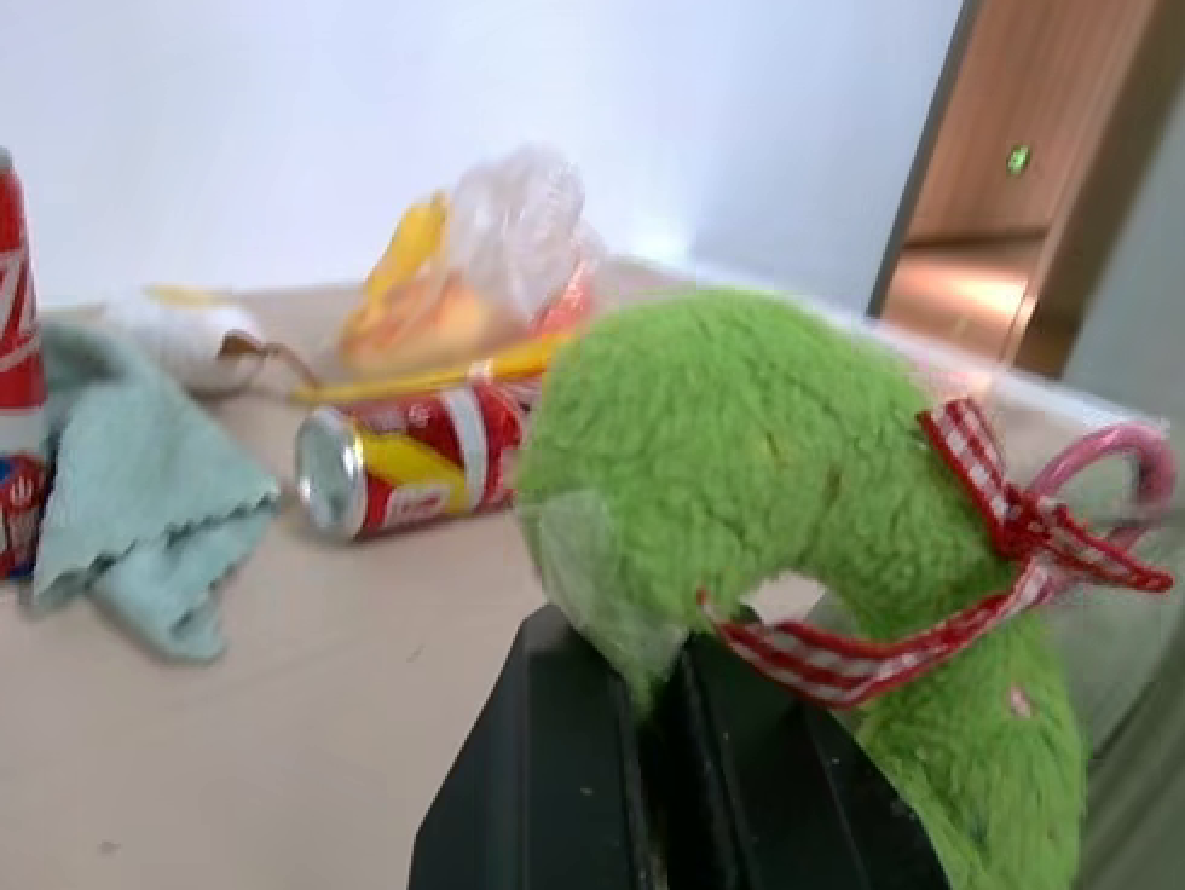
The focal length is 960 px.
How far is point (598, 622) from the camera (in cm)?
7.9
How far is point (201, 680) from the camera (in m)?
0.302
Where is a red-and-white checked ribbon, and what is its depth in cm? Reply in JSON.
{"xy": [828, 668], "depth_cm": 8.1}
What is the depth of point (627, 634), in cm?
7.9
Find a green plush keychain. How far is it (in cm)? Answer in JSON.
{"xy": [721, 443], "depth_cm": 8.0}
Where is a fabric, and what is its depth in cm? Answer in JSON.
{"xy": [163, 504], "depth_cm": 34.1}
